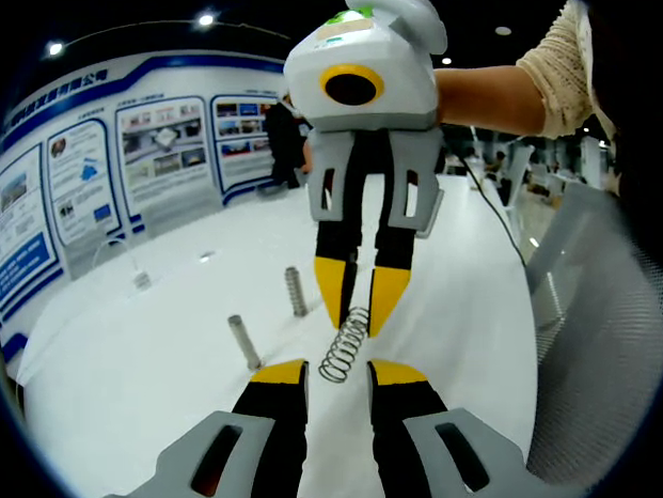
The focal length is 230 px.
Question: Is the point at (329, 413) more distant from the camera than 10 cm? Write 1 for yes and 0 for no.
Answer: 1

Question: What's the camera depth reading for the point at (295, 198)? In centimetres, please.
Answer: 102.5 cm.

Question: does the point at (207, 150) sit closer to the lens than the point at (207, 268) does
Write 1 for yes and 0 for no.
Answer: 0

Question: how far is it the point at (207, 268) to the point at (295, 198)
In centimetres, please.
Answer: 68.9 cm.

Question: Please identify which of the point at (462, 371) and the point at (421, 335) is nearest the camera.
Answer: The point at (462, 371).

